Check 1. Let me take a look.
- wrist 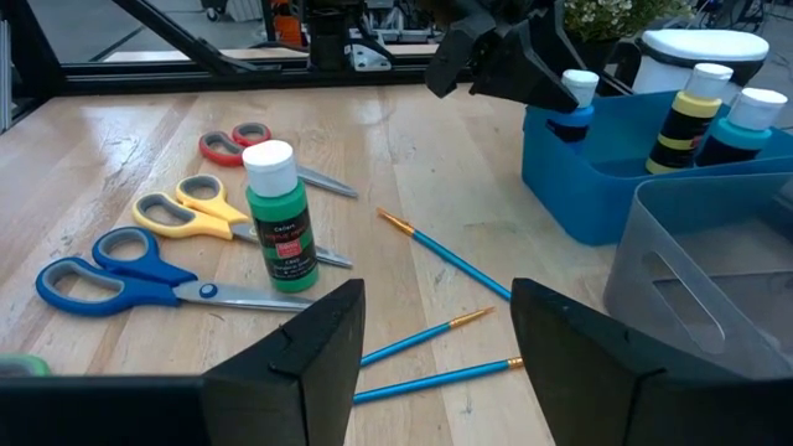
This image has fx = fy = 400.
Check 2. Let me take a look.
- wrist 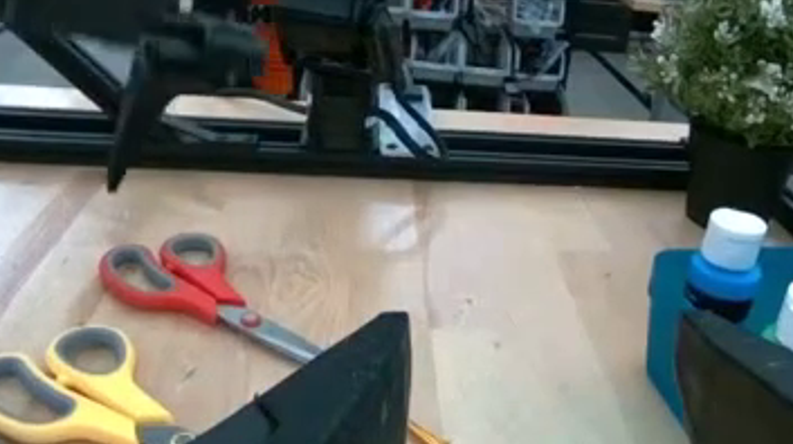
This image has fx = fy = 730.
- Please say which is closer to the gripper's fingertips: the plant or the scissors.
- the scissors
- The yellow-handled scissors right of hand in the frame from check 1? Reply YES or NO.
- NO
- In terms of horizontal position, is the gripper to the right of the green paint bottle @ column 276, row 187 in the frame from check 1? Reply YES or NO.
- YES
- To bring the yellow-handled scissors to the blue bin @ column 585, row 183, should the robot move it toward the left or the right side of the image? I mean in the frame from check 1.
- right
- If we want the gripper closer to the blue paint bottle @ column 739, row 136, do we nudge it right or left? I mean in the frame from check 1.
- right
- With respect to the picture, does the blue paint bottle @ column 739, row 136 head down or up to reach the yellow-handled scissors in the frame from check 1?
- down
